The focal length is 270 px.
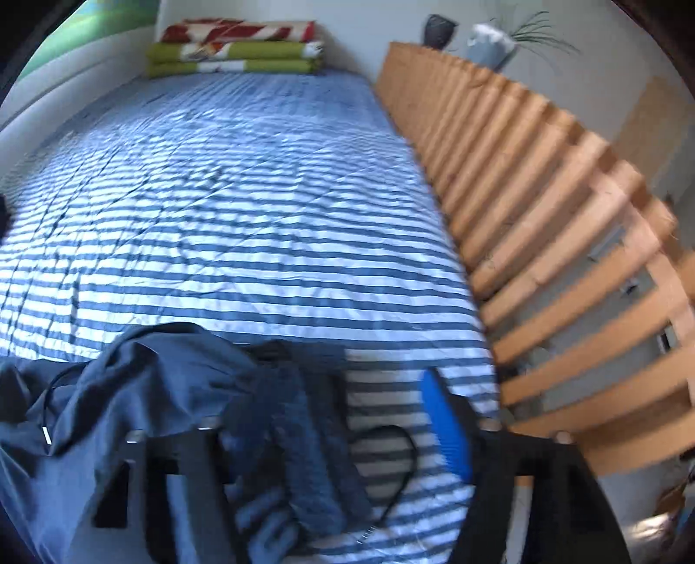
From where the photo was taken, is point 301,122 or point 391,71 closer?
point 301,122

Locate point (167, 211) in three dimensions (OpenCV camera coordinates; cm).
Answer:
(-24.2, -11.7, 28.6)

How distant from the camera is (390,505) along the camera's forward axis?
0.602 ft

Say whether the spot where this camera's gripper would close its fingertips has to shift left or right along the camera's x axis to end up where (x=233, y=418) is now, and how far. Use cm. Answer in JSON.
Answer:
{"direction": "left", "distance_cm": 3.6}

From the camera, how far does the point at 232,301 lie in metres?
0.250

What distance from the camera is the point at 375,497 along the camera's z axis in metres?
0.186

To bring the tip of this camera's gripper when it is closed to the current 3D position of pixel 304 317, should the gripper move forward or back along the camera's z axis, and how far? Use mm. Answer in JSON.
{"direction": "forward", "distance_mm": 134}

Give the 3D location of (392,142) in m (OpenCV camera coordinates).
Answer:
(0.098, -0.363, 0.542)

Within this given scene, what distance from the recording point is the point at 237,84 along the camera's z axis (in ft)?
2.148

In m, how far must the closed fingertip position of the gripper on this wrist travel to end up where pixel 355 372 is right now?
0.122

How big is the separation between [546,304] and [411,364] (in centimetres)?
17.9

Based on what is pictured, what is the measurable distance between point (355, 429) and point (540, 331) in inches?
8.95

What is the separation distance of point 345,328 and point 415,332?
80 mm

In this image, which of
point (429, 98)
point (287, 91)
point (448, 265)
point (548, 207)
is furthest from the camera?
point (287, 91)

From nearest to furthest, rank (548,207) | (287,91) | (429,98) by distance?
(548,207) → (429,98) → (287,91)

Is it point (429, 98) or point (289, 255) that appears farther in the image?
point (429, 98)

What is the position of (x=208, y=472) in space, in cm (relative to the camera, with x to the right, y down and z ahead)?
(-3.4, 4.2, 4.9)

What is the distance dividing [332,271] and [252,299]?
95 mm

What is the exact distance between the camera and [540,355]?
259mm

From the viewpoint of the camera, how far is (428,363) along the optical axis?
272mm

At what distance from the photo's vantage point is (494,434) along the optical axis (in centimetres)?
6.5

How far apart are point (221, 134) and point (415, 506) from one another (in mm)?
643

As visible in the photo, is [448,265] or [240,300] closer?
[240,300]

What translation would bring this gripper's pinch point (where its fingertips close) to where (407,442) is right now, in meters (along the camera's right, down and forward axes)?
(0.052, 0.095, 0.092)

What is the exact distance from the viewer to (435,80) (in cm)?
42.2

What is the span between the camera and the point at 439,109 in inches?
16.93

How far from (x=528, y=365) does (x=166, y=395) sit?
1.243 feet
